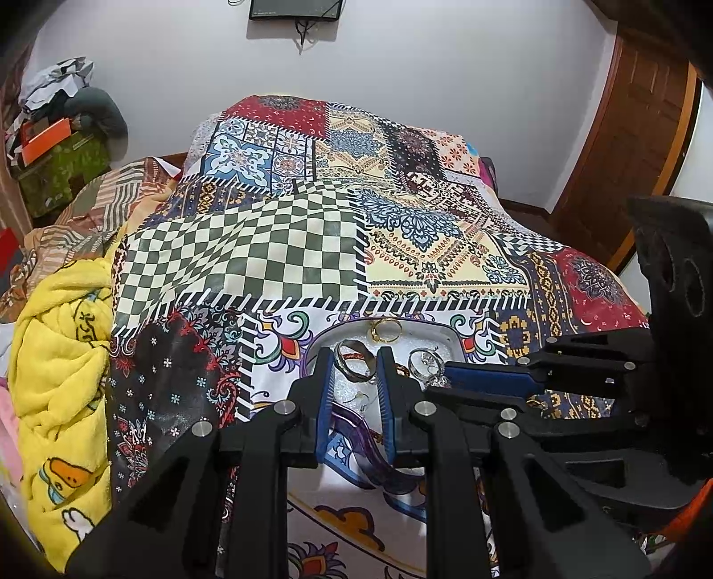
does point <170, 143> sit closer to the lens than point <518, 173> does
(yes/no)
Yes.
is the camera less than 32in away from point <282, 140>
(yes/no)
Yes.
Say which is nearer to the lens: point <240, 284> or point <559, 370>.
Point <559, 370>.
